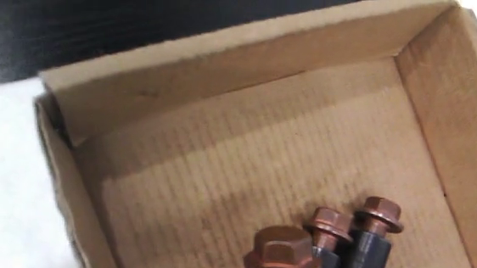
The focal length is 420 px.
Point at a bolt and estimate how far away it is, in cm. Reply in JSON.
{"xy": [379, 214], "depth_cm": 16.1}
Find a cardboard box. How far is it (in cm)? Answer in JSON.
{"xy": [187, 144], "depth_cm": 15.4}
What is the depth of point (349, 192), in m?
0.178
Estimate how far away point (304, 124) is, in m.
0.174
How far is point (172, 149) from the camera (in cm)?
15.2
